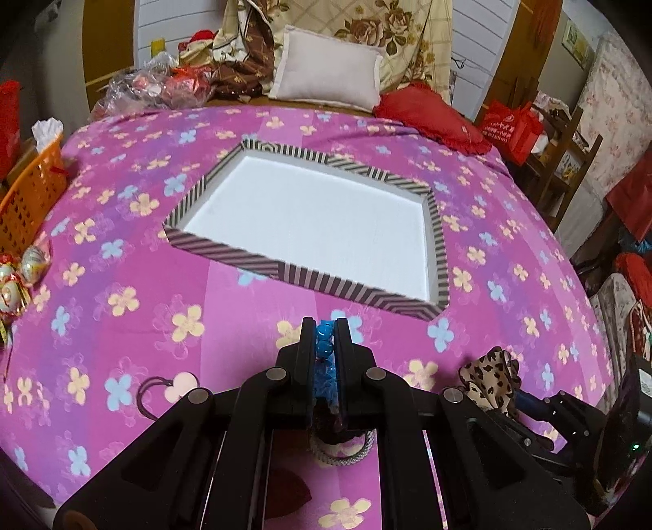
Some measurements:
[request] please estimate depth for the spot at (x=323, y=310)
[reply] About 10.0 in
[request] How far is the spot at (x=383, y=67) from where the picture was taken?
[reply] About 31.0 in
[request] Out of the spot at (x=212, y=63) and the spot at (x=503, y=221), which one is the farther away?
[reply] The spot at (x=212, y=63)
